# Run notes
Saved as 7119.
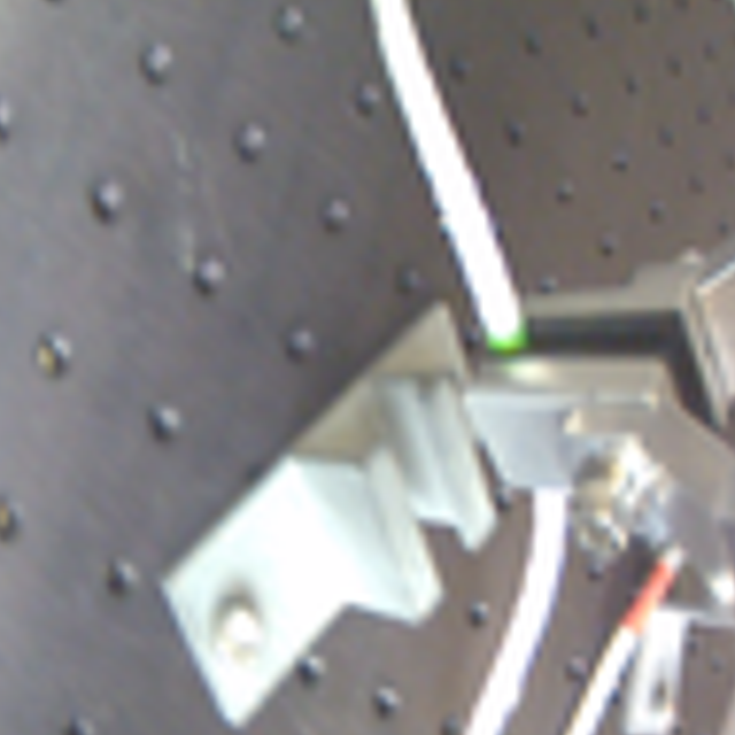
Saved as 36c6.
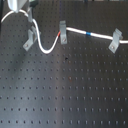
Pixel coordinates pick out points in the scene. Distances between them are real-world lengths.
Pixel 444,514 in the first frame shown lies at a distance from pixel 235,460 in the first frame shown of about 2 inches.
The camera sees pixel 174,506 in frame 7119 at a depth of 6 inches.
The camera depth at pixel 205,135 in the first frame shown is 7 inches.
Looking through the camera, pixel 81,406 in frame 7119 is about 6 inches away.
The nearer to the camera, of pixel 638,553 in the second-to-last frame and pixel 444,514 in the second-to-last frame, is pixel 444,514 in the second-to-last frame.
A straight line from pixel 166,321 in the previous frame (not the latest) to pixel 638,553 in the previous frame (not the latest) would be 7 inches long.
